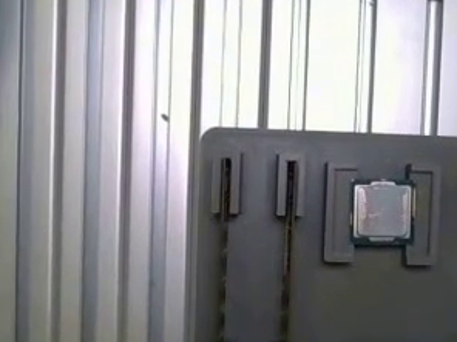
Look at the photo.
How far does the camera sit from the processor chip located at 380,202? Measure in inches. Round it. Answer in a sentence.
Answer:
The range from the camera to the processor chip located at 380,202 is 14 inches.
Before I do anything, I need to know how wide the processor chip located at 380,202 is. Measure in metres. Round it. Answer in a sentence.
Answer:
The width across the processor chip located at 380,202 works out to 0.03 metres.
